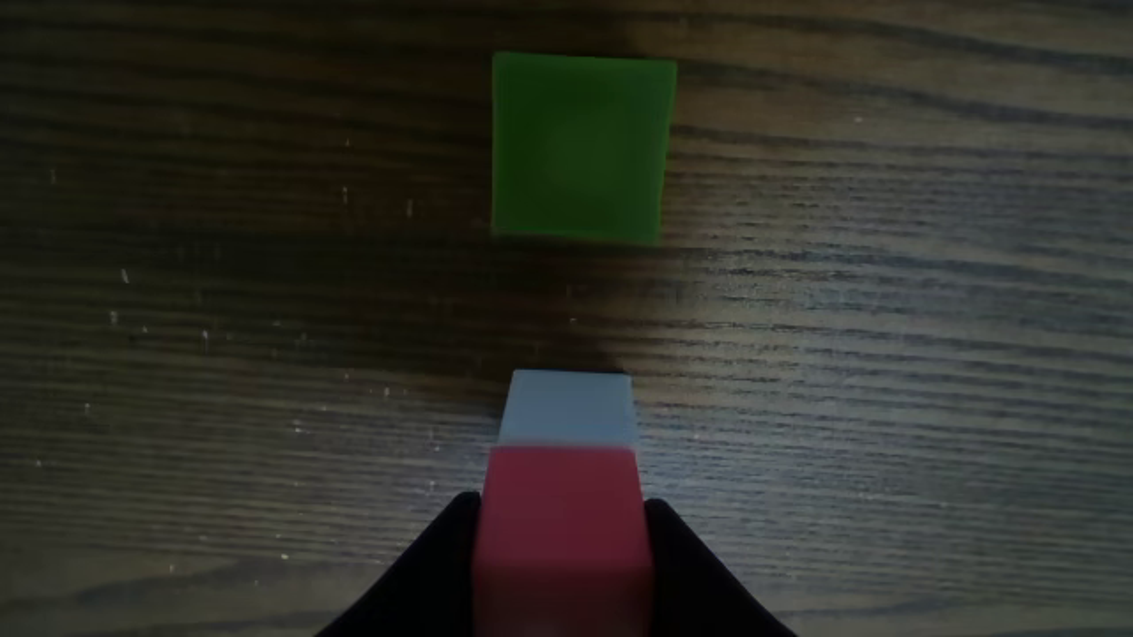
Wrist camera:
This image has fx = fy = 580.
The width of the green cube at pixel (x=581, y=145) is 1 in.
Judging by eye, the red cube at pixel (x=556, y=552) is 3 in from the camera.
